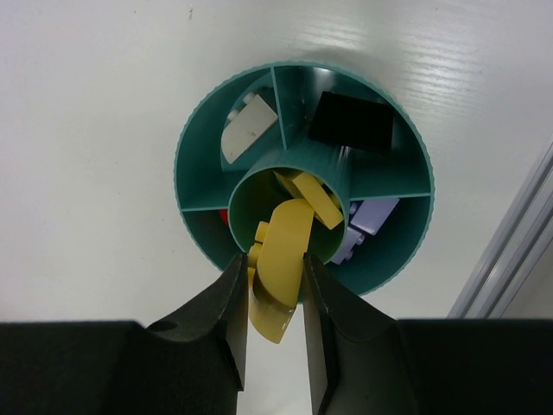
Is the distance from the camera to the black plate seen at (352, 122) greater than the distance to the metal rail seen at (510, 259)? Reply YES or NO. NO
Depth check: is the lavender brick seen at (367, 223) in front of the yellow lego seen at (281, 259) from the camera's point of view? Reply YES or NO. NO
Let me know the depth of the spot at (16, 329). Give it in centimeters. Approximately 3.3 centimeters.
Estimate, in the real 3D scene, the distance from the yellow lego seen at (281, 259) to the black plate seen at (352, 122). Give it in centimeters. About 10.2 centimeters.
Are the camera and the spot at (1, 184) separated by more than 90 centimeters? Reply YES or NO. NO
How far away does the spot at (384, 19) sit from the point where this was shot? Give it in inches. Close to 8.9 inches.
